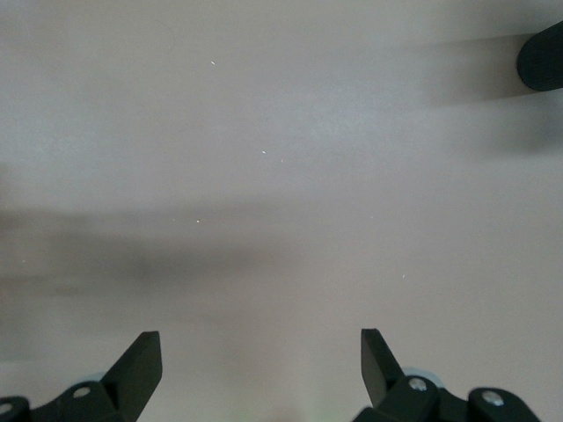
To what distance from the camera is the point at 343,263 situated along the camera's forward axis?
2.047 ft

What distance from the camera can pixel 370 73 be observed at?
22.50 inches

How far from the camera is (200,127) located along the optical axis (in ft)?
1.946

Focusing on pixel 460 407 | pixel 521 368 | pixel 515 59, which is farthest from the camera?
pixel 521 368

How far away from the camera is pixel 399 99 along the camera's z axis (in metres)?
0.577

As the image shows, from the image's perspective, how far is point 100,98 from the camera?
0.590 metres

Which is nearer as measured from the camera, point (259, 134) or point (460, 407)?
point (460, 407)

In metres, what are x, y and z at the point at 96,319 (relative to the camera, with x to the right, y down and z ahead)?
(-0.363, 0.208, 0.654)

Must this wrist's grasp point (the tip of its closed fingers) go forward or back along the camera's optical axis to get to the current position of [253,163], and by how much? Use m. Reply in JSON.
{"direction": "forward", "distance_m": 0.436}

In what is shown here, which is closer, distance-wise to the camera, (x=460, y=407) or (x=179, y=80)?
(x=460, y=407)

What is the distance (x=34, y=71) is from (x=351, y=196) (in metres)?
0.593

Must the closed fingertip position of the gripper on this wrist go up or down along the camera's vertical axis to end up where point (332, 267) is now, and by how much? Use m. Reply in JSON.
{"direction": "down", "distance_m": 0.042}

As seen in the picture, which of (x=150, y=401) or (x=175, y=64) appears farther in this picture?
(x=150, y=401)

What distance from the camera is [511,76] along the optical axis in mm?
565

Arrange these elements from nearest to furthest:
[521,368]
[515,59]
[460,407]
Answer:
[460,407]
[515,59]
[521,368]

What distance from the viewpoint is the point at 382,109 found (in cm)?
58.0

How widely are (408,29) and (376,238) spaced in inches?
14.06

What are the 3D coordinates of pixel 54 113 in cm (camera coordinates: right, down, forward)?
(-40.6, -17.4, 59.6)

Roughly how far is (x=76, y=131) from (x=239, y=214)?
32.4cm

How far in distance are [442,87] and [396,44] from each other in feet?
0.347

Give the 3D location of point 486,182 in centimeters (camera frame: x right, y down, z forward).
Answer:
(35.7, -5.3, 59.4)

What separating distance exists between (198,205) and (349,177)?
27.5 cm

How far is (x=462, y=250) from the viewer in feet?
2.016

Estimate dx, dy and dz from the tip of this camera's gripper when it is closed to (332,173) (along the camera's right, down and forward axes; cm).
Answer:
(9.6, -12.8, 43.6)

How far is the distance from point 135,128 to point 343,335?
538mm

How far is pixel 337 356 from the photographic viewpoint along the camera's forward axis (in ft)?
2.143

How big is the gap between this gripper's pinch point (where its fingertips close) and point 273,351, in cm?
53.3
